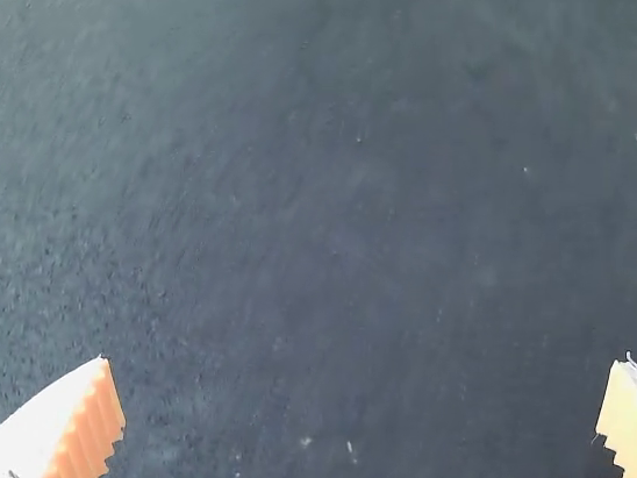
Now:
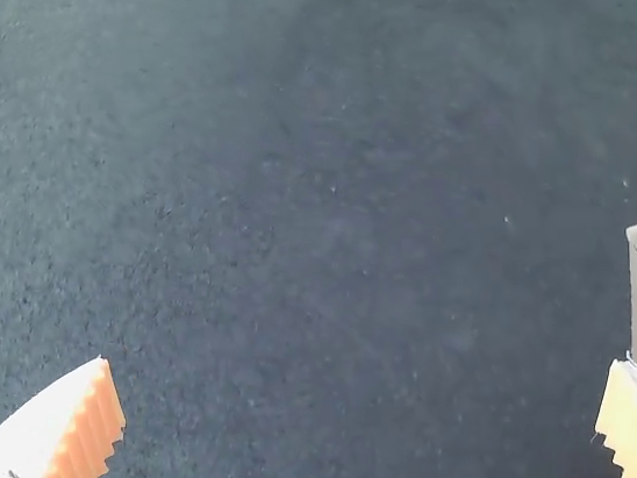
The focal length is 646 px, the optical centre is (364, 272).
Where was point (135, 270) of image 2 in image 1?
[162, 215]
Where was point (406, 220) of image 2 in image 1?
[429, 165]
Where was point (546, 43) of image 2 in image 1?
[561, 6]
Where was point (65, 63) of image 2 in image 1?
[92, 26]
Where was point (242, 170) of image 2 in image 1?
[268, 120]
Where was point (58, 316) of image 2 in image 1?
[84, 262]
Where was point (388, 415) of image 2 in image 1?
[414, 353]
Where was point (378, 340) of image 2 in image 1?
[403, 279]
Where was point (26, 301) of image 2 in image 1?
[47, 253]
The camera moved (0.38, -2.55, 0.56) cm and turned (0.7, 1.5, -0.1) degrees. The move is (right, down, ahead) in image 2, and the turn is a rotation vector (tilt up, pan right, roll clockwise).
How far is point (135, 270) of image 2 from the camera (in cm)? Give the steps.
Same point in image 1: (162, 215)
Lens distortion: too large to triangulate
Estimated depth ≈ 31.7 cm
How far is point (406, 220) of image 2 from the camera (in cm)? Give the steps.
Same point in image 1: (429, 165)
Lens distortion: small
With the camera's turn undone = (429, 165) rotated by (-0.7, -1.5, 0.1) degrees = (412, 173)
Shift in y = 173 - 220 = -47 px
Pixels from centre = 173 - 272 = -99 px
Depth = (focal length * move down - pixels from centre * move ahead) / shift = (646 * (-2.55) - (-99) * 0.56) / (-47) = (-1647.3 - (-55.44)) / (-47) = -1591.86 / (-47) = 33.9 cm
